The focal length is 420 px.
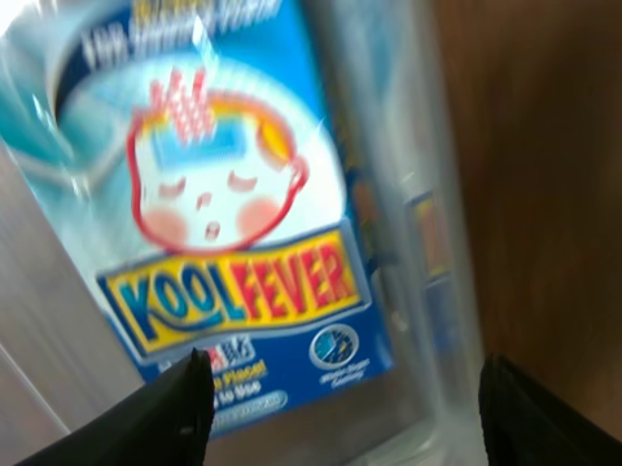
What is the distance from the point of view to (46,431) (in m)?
0.22

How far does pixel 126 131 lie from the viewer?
14.1 centimetres

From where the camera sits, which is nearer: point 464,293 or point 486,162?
point 486,162

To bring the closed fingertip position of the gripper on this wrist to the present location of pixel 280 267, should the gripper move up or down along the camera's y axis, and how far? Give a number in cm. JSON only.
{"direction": "up", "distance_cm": 2.1}

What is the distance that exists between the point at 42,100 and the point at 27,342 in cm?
12.4

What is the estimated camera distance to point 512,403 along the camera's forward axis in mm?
74

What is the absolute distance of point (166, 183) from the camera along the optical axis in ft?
0.49

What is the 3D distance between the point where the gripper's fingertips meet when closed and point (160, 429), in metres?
0.04

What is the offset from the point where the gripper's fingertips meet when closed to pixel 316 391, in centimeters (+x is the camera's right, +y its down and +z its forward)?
(-0.5, 3.7, 9.6)

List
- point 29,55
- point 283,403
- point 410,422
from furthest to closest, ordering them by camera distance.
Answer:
point 410,422 > point 283,403 > point 29,55

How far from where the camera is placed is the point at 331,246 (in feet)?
0.55

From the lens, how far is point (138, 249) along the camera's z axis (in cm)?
15.6

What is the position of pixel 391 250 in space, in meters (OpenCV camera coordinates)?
(0.040, 0.009, 0.206)

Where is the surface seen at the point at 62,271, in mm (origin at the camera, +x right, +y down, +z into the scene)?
(-108, 17, 192)

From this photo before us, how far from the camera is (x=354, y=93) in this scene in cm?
17.6

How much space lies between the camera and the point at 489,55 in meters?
0.17

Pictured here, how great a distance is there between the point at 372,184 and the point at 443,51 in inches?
2.53

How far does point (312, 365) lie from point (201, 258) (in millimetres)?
69

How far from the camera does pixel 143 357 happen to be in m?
0.17

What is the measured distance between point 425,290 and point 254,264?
9.9 centimetres

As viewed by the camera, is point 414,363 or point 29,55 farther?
point 414,363

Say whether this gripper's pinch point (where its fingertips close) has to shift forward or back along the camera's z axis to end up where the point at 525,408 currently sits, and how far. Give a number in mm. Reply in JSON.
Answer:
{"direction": "back", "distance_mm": 26}

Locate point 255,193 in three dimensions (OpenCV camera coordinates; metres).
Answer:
(-0.020, -0.014, 0.156)

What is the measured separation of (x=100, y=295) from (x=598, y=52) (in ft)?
0.77

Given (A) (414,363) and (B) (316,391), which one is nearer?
(B) (316,391)

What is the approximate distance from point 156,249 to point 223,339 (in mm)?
46

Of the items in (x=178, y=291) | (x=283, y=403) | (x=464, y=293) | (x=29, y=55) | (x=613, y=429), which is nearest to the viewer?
(x=29, y=55)
